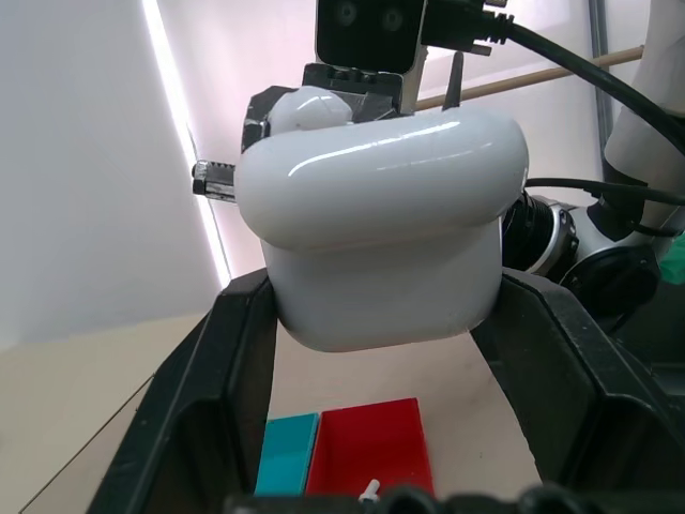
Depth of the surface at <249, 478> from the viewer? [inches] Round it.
Approximately 3 inches
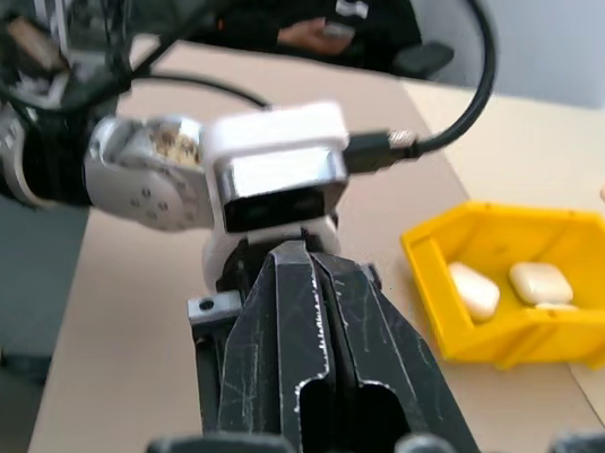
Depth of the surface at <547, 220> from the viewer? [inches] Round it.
Approximately 15 inches
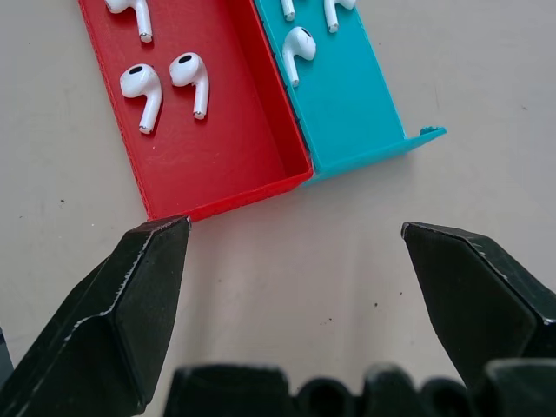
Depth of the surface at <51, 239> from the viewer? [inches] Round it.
Approximately 6 inches
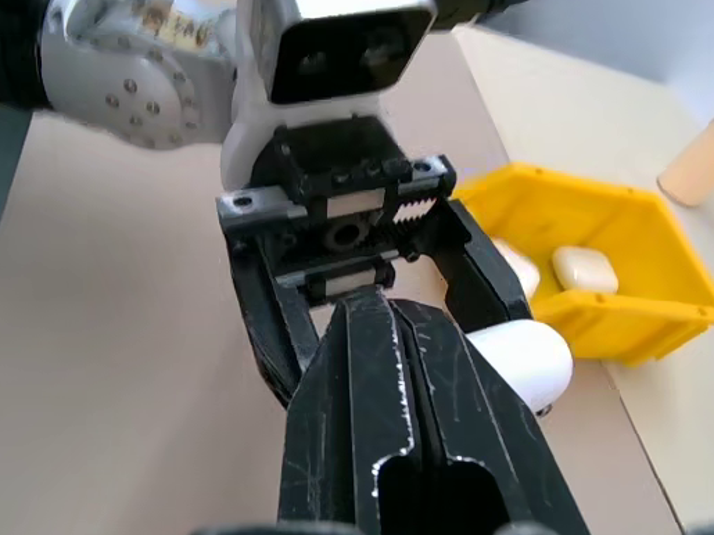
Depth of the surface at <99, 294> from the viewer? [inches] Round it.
Approximately 11 inches
